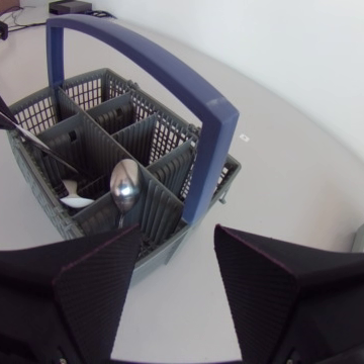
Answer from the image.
(1) Is the thin utensil at <27, 136> located more distant from the camera compared to the spot at <131, 315>?
Solution: No.
(2) is the metal spoon at <125, 184> more distant from the lens than the spot at <278, 17>
Solution: No.
(3) please estimate depth for the spot at <275, 287>
Round it.
Solution: Approximately 6 centimetres.
(4) What distance separates the spot at <214, 33> from the camera? Round it.
Solution: Approximately 59 centimetres.
(5) Is the spot at <119, 235> nearer the camera than the spot at <156, 204>, or is it the reverse?
Solution: The spot at <119, 235>.
